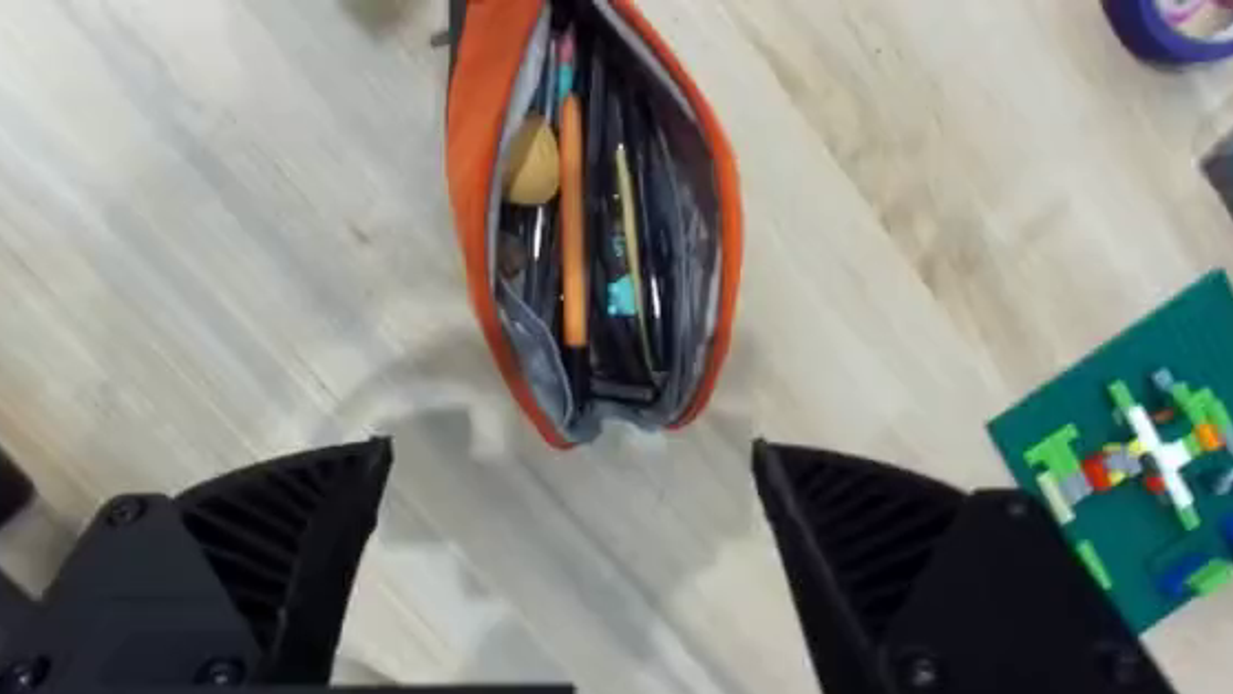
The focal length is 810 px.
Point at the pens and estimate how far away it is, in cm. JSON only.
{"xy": [571, 213], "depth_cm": 37.1}
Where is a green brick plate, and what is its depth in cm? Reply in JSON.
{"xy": [1141, 451], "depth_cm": 43.9}
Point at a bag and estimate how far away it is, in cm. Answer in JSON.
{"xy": [476, 155], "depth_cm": 31.1}
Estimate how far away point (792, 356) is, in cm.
43.0
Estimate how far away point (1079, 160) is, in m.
0.436
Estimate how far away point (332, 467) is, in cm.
17.1
